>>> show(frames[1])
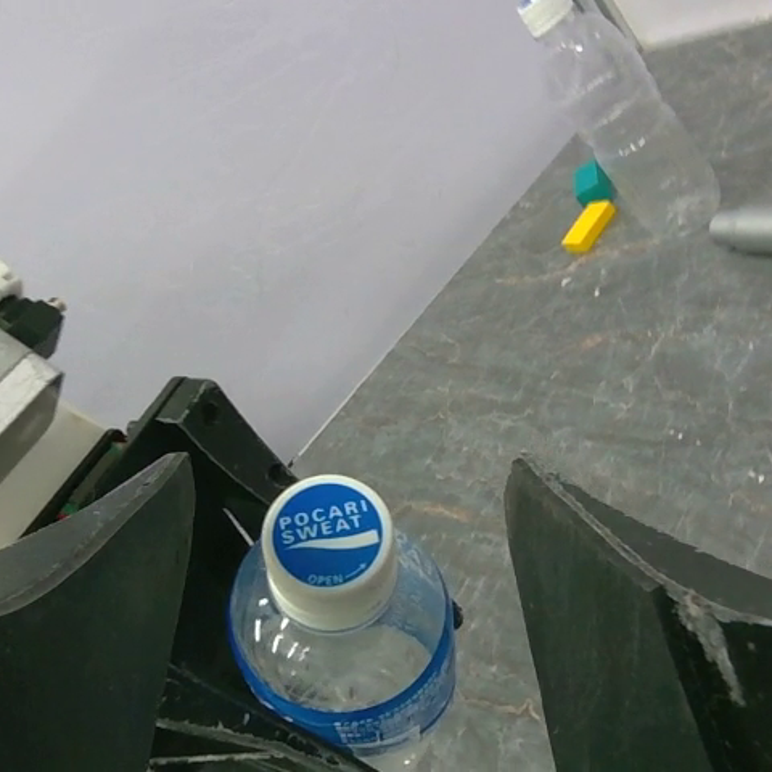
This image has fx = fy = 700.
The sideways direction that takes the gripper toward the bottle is right.
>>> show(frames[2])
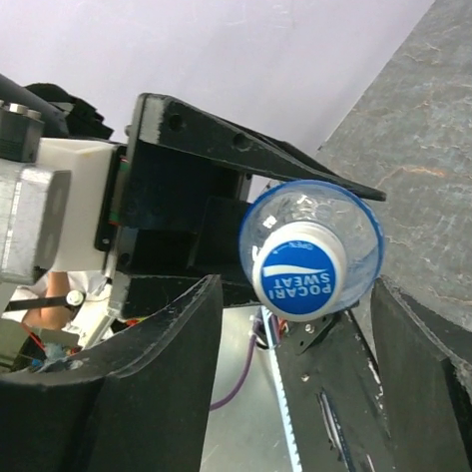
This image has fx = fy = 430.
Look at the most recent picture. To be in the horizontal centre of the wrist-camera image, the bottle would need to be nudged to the left.
